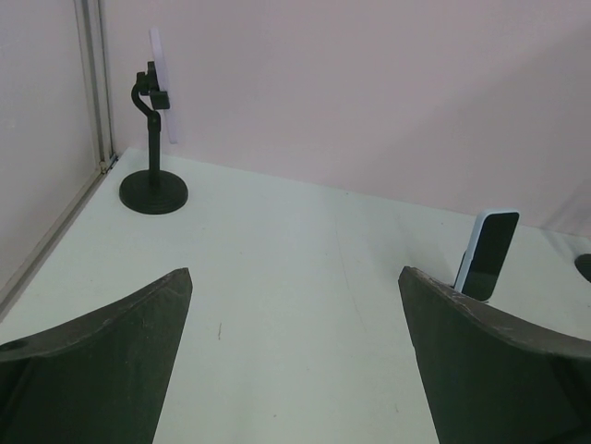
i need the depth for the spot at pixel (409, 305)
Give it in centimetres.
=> About 13.5 centimetres
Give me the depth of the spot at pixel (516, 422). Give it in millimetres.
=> About 70 millimetres
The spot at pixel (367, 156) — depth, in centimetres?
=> About 74.0 centimetres
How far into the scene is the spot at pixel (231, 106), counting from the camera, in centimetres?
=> About 67.1 centimetres
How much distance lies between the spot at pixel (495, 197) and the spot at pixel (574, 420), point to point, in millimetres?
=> About 858 millimetres
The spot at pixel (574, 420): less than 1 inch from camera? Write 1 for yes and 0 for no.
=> 0
